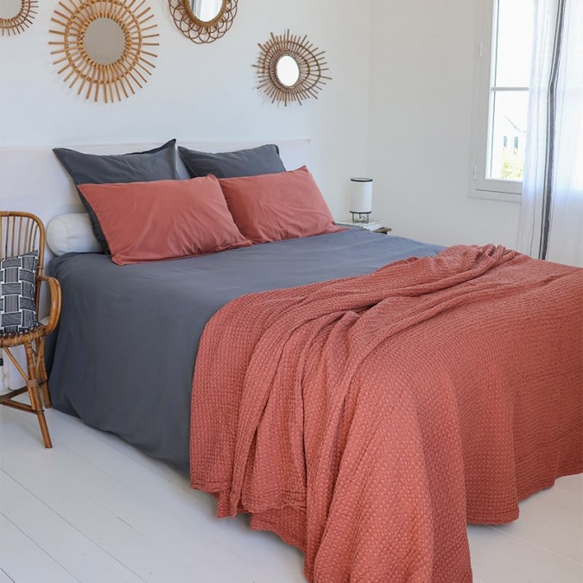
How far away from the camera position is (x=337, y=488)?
198cm

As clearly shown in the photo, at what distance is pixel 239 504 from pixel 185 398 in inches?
15.8

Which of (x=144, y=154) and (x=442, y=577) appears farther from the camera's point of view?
(x=144, y=154)

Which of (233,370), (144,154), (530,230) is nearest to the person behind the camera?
(233,370)

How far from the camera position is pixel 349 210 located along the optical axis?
16.8 feet

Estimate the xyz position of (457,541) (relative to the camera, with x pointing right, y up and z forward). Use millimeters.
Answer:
(439, -663, 2025)

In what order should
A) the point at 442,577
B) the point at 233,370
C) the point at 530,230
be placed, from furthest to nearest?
the point at 530,230
the point at 233,370
the point at 442,577

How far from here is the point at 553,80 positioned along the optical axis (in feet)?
13.6

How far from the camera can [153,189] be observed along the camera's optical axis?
3.35 metres

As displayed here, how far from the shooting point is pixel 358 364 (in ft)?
6.68

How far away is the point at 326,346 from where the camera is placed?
7.01 feet

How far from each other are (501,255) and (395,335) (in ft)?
3.79

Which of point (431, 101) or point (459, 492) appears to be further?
point (431, 101)

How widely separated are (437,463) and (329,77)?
3363mm

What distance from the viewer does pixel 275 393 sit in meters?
2.21

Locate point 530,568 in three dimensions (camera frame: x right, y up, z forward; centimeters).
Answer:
(69, -80, 220)

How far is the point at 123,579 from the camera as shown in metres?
2.17

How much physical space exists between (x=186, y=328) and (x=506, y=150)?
9.03ft

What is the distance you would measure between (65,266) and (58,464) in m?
0.85

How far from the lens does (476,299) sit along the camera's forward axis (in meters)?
2.54

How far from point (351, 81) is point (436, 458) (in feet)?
11.5

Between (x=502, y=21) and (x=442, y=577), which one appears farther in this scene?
(x=502, y=21)

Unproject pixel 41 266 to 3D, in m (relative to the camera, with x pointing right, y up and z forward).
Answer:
(-1.02, 0.10, 3.12)
